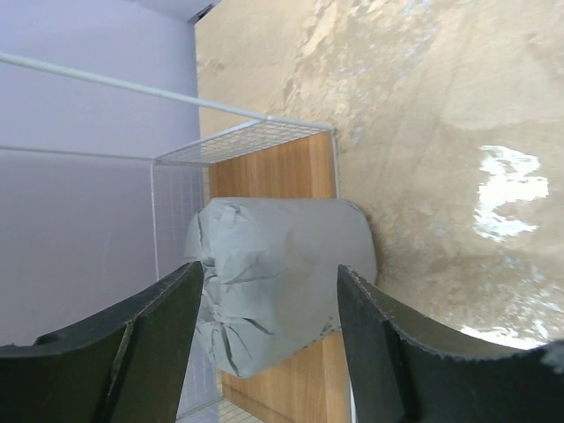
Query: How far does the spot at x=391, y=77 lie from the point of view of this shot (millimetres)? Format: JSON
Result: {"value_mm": 260}
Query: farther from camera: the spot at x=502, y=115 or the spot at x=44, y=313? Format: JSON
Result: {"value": "spot at x=44, y=313"}
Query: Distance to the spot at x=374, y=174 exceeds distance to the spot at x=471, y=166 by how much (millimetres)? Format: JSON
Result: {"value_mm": 52}
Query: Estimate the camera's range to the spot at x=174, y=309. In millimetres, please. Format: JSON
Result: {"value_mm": 110}
